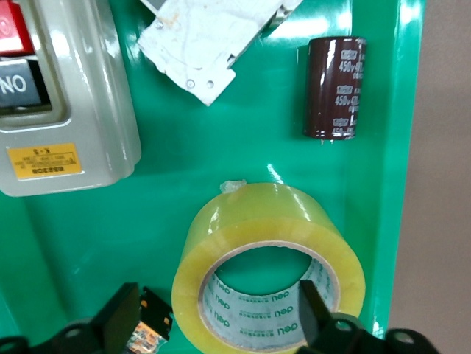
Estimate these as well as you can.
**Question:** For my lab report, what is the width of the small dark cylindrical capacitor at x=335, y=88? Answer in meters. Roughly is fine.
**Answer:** Maybe 0.03 meters.

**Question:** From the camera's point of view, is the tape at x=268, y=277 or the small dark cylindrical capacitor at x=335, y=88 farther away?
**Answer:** That would be the tape.

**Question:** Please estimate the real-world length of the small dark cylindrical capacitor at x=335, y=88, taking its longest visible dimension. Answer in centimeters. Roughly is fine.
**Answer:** 5 centimeters.

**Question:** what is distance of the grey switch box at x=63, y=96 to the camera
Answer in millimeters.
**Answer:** Roughly 119 millimeters from the viewpoint.

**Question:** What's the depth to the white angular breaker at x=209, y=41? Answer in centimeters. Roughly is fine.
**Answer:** The depth is 13 centimeters.

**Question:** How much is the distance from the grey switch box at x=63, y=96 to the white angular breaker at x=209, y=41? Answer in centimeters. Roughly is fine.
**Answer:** ~7 centimeters

